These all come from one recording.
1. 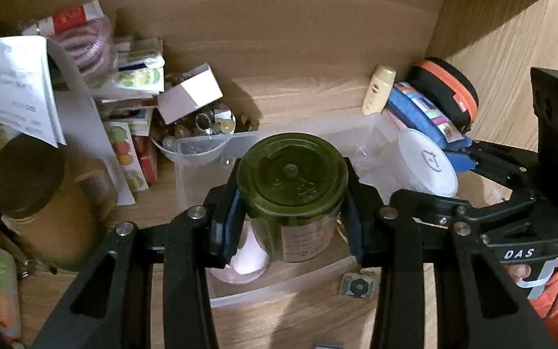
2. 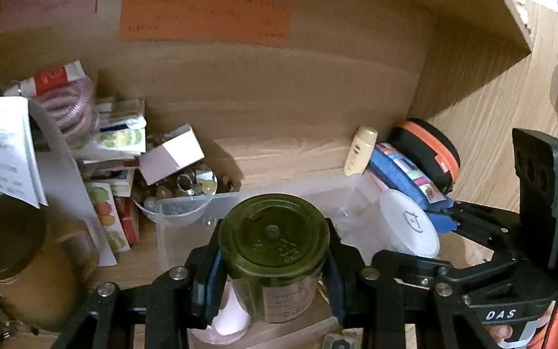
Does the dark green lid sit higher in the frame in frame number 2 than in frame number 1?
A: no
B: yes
A
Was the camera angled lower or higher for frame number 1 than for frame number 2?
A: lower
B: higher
A
